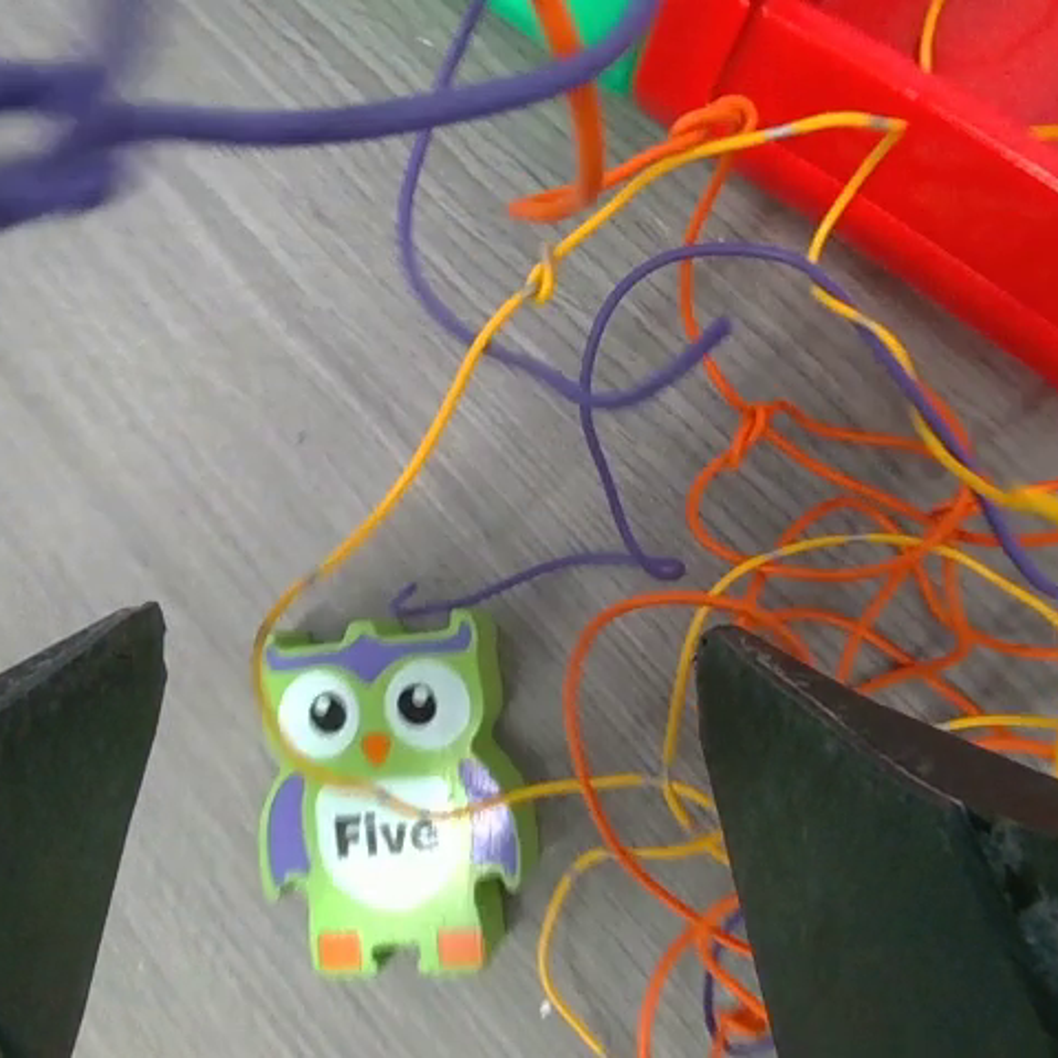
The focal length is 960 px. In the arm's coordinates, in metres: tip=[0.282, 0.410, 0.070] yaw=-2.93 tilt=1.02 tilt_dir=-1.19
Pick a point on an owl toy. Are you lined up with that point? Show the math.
Owl toy: at (382, 699)
Going straight down, the gripper lands at: (479, 640)
Gap right in the picture ≈ -0.020 m
Gap up in the picture ≈ -0.012 m
Picture right, in the arm's axes = (cos(yaw), sin(yaw)) = (cos(-2.93), sin(-2.93)) = (-0.978, -0.210)
Picture up, in the arm's axes = (-sin(yaw), cos(yaw)) = (0.210, -0.978)
Move = gap right · picture right + gap up · picture up = -0.020 · (-0.978, -0.210) + (-0.012) · (0.210, -0.978) = (0.017, 0.016) m
Goal = tip + move = (0.282, 0.410) + (0.017, 0.016) = (0.299, 0.426) m
Distance to move = √(0.017² + 0.016²) = 0.023 m
Lined up (within 0.02 m)? 0.023 ≥ 0.02, so no
